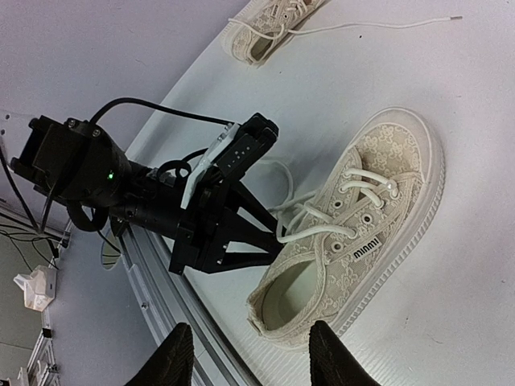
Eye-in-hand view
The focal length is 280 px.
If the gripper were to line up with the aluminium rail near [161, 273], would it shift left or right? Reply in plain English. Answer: My answer: left.
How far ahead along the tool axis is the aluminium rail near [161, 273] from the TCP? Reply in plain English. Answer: 0.228 meters along the approach axis.
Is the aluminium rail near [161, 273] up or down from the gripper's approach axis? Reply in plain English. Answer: You'd move down.
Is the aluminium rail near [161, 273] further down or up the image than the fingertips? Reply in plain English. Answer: In the image, the aluminium rail near [161, 273] appears further up.
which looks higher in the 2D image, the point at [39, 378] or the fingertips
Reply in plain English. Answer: In the 2D image, the fingertips appear higher than the point at [39, 378].
